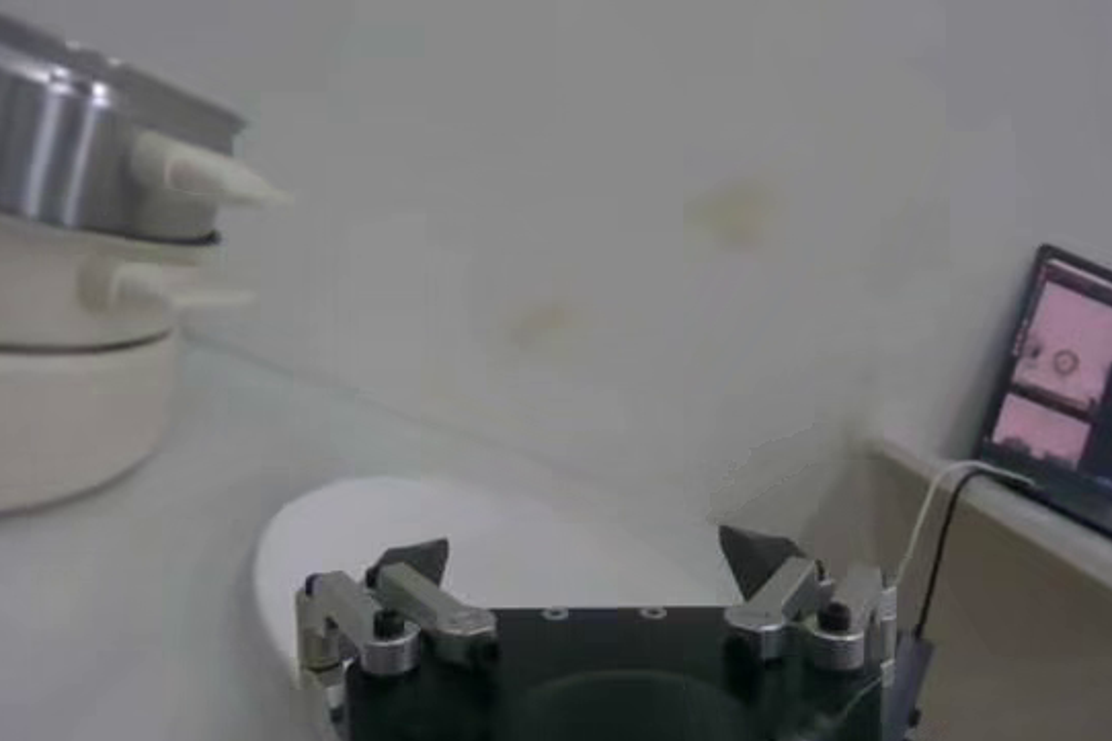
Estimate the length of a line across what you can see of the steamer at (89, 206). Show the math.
Real size ≈ 21.7 cm
Opposite edges: (89, 50), (89, 489)
Apparent size = 489 - 50 = 439 px
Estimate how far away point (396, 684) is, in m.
0.141
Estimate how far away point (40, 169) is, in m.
0.276
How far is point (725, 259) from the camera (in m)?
0.718
